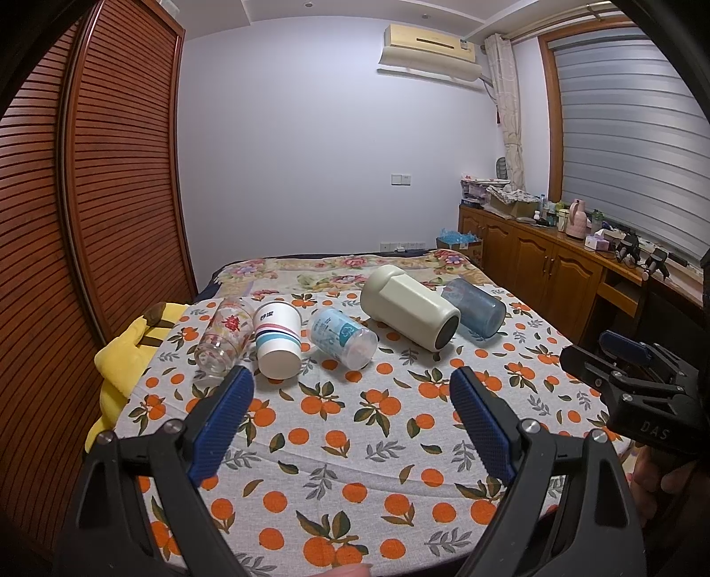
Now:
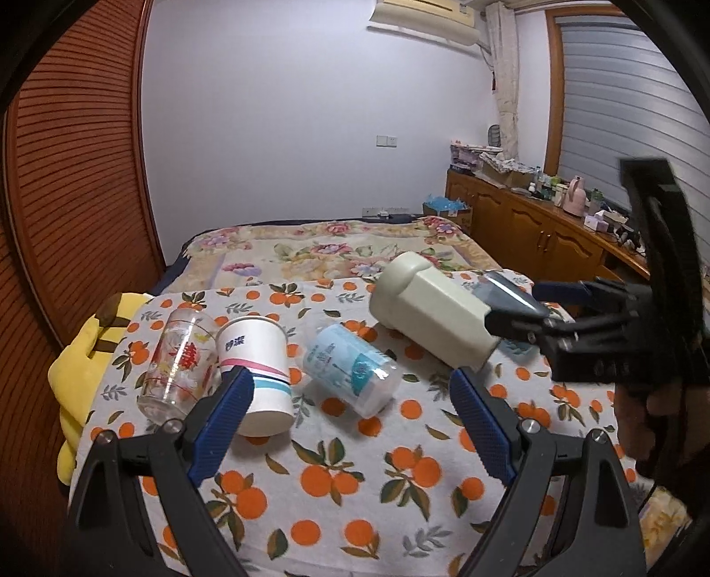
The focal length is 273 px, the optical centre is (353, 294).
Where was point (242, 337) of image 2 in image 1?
[271, 312]
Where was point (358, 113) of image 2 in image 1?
[373, 154]
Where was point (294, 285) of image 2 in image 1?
[310, 295]
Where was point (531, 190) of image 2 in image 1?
[536, 218]
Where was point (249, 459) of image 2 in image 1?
[268, 391]
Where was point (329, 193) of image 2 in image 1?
[348, 230]
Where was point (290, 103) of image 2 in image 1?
[311, 145]
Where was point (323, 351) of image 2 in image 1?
[323, 322]
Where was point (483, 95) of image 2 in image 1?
[489, 129]
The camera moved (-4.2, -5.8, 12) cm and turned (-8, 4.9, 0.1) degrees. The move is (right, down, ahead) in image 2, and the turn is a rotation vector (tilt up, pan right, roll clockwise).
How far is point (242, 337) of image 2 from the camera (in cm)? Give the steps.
Same point in image 1: (271, 312)
Lens distortion: too large to triangulate
Depth by eye ≈ 20.5 cm
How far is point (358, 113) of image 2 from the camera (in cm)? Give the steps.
Same point in image 1: (373, 154)
Lens distortion: too large to triangulate
Depth by eye ≈ 172.9 cm
